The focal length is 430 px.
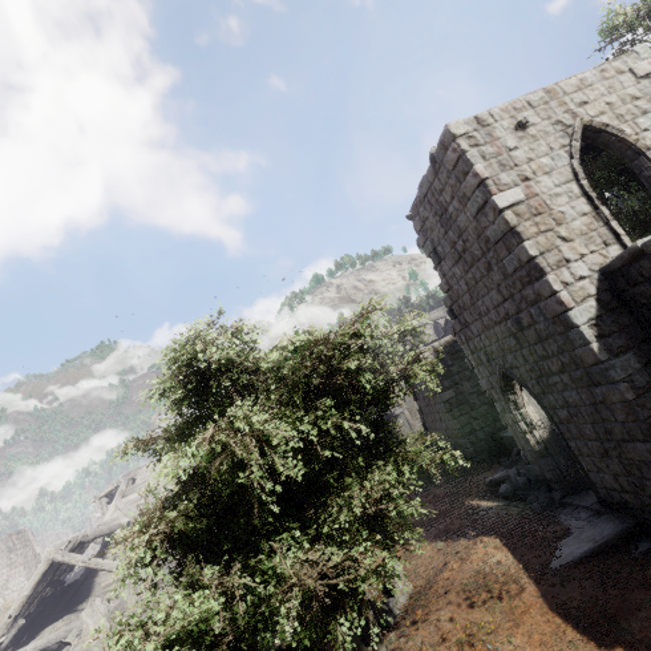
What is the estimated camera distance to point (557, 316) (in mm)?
9262

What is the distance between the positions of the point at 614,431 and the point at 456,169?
6816mm

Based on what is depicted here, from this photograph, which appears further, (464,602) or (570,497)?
(570,497)

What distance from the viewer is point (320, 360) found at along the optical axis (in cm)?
625

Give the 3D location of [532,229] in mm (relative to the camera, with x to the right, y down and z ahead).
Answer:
(4525, -2147, 9263)

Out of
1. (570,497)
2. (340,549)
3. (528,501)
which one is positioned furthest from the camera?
(528,501)

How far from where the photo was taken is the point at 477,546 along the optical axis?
37.4 ft

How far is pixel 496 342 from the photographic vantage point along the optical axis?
1225 centimetres

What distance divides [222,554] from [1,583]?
41964mm

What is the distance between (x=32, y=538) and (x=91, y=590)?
1010 inches

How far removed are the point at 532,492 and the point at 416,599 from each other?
5.38 meters

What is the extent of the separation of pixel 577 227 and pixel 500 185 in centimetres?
190

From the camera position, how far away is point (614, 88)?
10.3 m

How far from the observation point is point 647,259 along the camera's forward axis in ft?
26.0

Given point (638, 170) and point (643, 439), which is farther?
point (638, 170)

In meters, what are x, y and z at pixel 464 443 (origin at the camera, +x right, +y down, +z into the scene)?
(5.96, 4.97, 18.64)

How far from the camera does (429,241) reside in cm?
1319

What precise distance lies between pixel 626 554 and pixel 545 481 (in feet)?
13.1

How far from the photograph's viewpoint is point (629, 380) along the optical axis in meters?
8.52

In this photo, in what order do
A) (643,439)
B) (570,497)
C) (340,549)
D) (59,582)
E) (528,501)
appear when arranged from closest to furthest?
1. (340,549)
2. (643,439)
3. (570,497)
4. (528,501)
5. (59,582)

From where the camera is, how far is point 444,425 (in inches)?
804

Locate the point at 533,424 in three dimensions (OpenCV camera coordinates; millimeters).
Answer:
(6214, 2904, 12956)

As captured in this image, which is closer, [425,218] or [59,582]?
[425,218]
